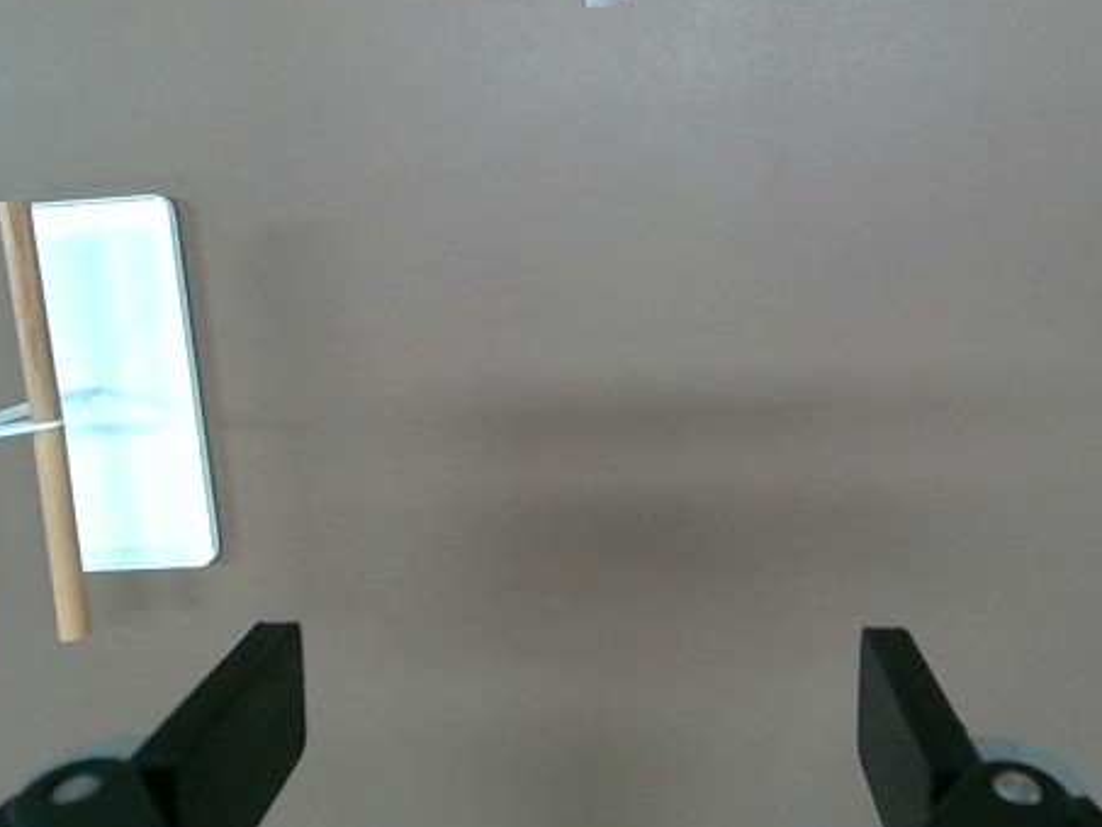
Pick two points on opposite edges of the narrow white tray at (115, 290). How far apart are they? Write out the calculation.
True size ~ 24.0 cm
Edge pixels: (102, 201), (155, 566)
Size in the image = sqrt((155 - 102)**2 + (566 - 201)**2) = 369 px
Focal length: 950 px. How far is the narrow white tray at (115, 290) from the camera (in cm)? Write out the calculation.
Distance from the camera = focal length * true size / size in the image = 950 * 24.0 / 369 = 61.8 cm
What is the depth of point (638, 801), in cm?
62.2
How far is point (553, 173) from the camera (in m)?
0.57
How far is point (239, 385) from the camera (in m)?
0.60
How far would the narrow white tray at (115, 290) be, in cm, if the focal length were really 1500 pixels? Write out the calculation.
Distance from the camera = focal length * true size / size in the image = 1500 * 24.0 / 369 = 97.6 cm
